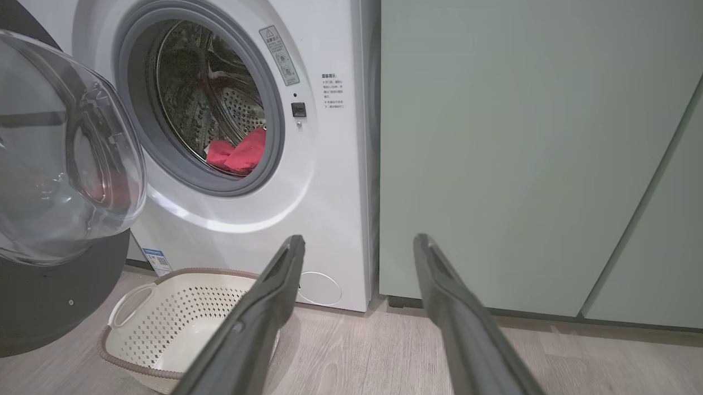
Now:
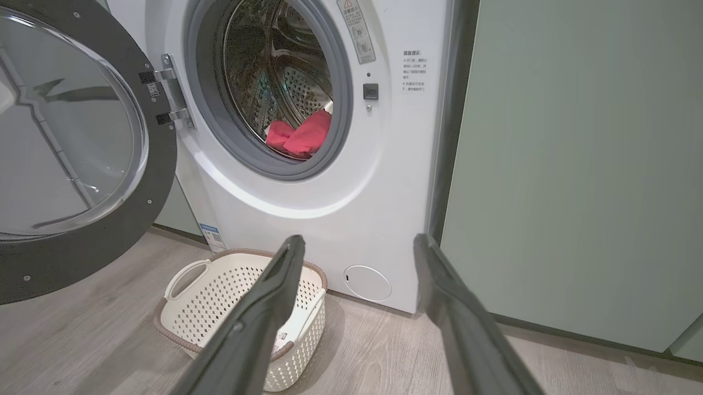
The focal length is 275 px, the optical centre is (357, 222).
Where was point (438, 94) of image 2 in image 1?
[356, 110]
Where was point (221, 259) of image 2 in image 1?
[168, 281]
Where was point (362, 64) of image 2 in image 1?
[288, 85]
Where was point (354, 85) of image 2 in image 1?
[283, 104]
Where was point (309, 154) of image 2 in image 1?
[249, 169]
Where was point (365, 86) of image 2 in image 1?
[293, 104]
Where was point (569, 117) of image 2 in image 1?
[464, 125]
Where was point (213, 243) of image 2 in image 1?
[159, 267]
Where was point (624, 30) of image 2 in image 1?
[495, 52]
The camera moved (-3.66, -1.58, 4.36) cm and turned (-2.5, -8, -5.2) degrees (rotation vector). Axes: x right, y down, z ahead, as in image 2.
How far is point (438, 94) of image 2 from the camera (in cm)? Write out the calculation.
Same point in image 1: (356, 110)
Lens distortion: small
With the camera's turn undone = (356, 110) rotated by (2.5, 8, 5.2) degrees = (406, 96)
Parallax in x = 406 - 438 = -32 px
Pixels from centre = 406 - 357 = 49 px
Depth = (focal length * move right - pixels from centre * move ahead) / parallax = (275 * (-3.66) - 49 * 4.36) / (-32) = (-1006.5 - 213.64) / (-32) = -1220.14 / (-32) = 38.1 cm
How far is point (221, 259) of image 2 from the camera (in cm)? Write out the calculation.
Same point in image 1: (168, 281)
Lens distortion: small
With the camera's turn undone = (168, 281) rotated by (2.5, 8, 5.2) degrees = (217, 250)
Parallax in y = 250 - 259 = -9 px, too small to triangulate
Depth ~ 66.2 cm
